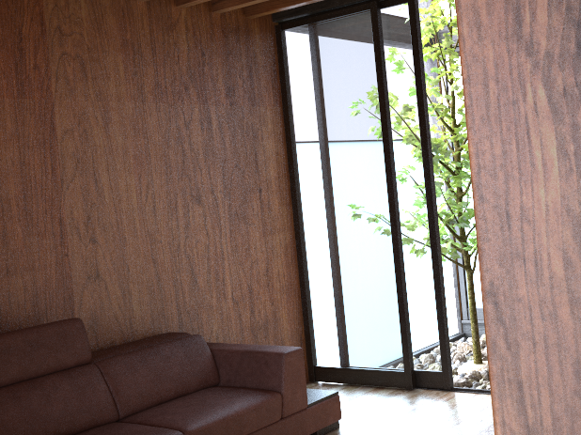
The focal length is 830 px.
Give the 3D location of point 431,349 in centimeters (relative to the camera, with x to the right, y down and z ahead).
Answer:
(82, 77, 480)

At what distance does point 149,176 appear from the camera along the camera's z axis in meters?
4.41

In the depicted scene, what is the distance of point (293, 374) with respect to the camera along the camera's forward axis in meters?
3.98

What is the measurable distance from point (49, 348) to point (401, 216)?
215 centimetres

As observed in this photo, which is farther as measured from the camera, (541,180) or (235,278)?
(235,278)

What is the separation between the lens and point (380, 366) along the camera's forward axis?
499 centimetres

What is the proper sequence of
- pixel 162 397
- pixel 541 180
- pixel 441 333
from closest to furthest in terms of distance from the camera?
pixel 541 180 < pixel 162 397 < pixel 441 333

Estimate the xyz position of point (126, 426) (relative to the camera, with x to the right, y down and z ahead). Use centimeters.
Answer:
(-68, 87, 356)

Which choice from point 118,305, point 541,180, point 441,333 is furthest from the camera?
point 441,333

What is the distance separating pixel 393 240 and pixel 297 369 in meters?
1.16

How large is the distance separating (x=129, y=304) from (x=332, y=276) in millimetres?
1393

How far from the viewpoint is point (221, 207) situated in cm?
480

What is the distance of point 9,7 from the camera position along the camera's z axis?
383cm

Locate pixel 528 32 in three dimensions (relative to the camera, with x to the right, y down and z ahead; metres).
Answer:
(0.08, -0.06, 0.28)

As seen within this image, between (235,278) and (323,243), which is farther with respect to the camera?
(323,243)

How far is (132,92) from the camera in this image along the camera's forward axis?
4343 millimetres

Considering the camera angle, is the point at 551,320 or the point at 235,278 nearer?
the point at 551,320

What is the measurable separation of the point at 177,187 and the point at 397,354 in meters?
1.61

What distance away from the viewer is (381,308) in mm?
4945

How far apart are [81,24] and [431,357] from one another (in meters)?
2.63

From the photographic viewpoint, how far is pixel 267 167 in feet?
16.8

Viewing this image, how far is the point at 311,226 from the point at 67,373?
2.01 m

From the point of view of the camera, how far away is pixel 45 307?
12.8 ft
